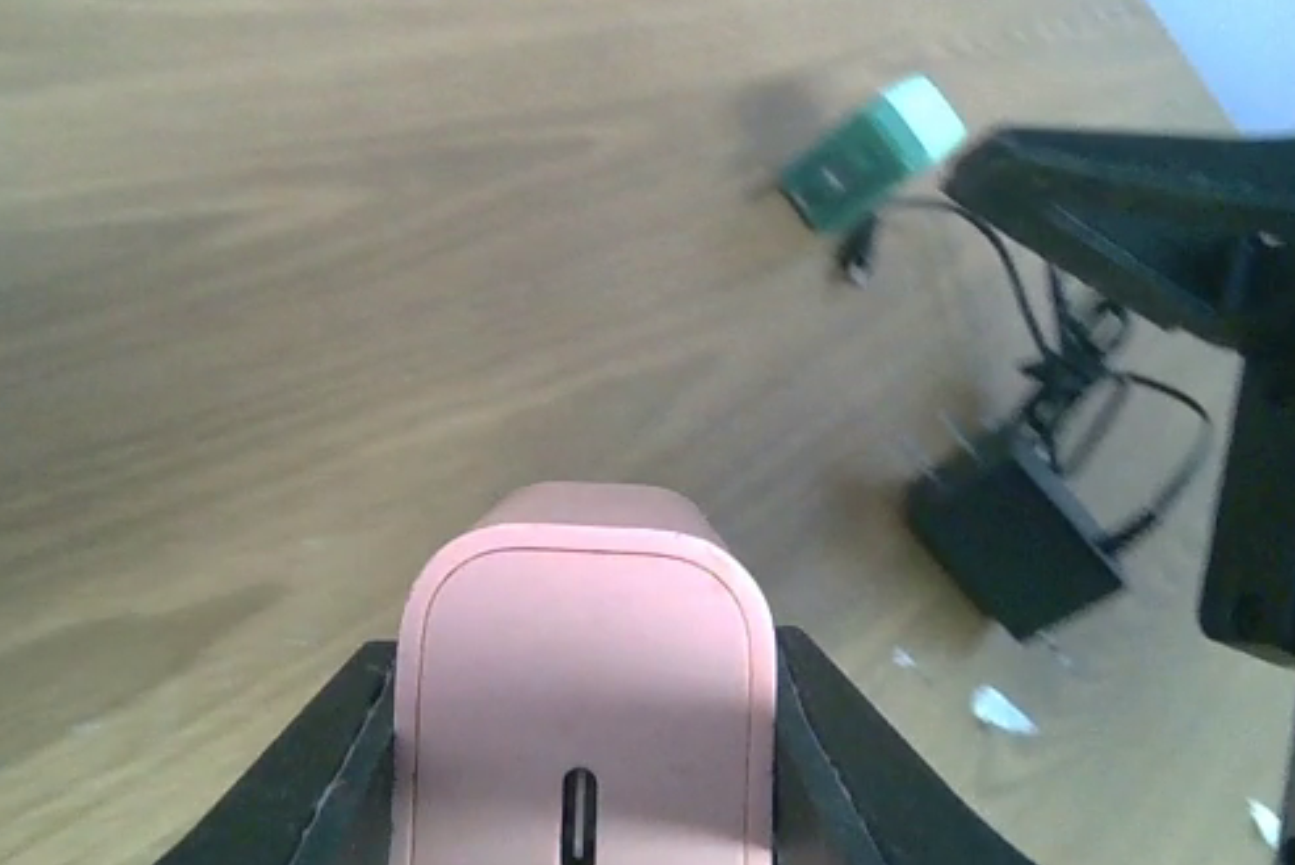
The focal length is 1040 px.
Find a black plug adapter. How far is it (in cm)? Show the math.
Pixel: (996, 516)
Edges: (952, 461), (1073, 614)
Apparent size = sqrt((1073 - 952)**2 + (614 - 461)**2) = 195 px
True size ~ 5.1 cm
Distance = focal length * true size / apparent size = 1040 * 5.1 / 195 = 27.2 cm
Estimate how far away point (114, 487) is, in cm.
19.2
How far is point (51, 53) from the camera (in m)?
0.221
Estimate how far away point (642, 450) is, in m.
0.259
